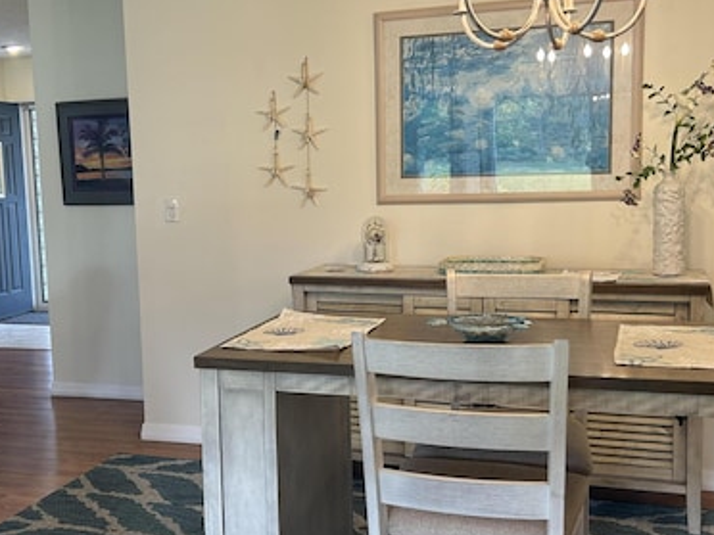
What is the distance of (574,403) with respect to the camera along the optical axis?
2027 millimetres

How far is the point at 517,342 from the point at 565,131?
165cm

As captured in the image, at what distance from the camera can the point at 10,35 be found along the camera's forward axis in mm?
6489

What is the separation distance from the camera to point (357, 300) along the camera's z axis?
12.1 feet

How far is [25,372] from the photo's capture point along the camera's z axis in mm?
5829

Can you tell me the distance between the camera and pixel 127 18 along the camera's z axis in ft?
13.7

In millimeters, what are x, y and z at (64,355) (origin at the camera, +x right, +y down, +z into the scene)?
(-1773, 536, 5206)

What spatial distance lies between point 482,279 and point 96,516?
1.84 m

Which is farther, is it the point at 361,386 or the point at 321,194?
the point at 321,194

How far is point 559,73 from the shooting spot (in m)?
3.71

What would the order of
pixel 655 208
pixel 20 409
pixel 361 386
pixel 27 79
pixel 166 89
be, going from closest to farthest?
pixel 361 386 < pixel 655 208 < pixel 166 89 < pixel 20 409 < pixel 27 79

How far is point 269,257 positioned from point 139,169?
2.64 feet

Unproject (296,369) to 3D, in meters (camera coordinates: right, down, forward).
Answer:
(-0.15, 0.24, 2.11)

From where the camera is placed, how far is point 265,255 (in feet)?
13.7

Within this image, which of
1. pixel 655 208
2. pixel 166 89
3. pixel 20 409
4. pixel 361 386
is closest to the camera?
pixel 361 386

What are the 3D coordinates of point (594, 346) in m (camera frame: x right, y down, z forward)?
(0.59, 0.20, 2.30)

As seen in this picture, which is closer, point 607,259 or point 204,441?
point 204,441

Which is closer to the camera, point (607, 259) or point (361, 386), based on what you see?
point (361, 386)

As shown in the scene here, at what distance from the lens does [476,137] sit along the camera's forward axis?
3.84 m

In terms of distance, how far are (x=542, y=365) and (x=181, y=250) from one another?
277cm

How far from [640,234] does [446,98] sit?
972 millimetres

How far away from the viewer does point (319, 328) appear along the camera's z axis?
2.48m

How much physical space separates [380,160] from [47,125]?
226 cm
